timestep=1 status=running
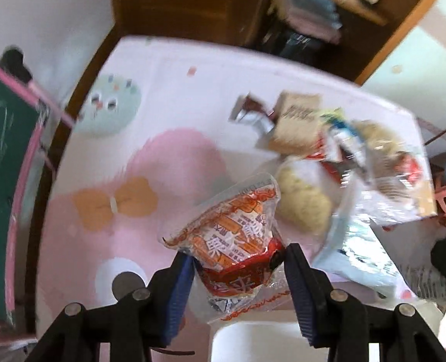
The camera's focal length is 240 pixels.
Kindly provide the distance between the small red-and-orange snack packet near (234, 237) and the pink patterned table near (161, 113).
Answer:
260 mm
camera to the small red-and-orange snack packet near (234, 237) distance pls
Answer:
104 mm
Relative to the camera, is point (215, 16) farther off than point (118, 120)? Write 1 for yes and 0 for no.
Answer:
1
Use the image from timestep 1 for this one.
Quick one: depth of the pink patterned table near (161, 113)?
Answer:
316 mm
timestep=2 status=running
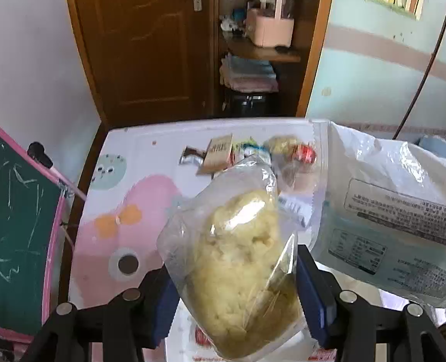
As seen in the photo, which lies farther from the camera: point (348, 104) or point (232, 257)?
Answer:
point (348, 104)
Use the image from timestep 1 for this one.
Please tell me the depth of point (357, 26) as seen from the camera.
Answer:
705 mm
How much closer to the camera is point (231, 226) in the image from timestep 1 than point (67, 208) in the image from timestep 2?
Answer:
971 mm
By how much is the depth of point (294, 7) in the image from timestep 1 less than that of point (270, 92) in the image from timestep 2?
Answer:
430 mm
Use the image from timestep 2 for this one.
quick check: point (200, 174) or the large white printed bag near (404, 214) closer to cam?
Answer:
the large white printed bag near (404, 214)
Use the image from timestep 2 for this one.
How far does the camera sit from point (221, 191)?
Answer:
105 mm
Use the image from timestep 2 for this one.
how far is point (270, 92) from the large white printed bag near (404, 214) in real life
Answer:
1232 mm
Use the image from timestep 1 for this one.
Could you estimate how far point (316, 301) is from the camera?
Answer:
68 mm
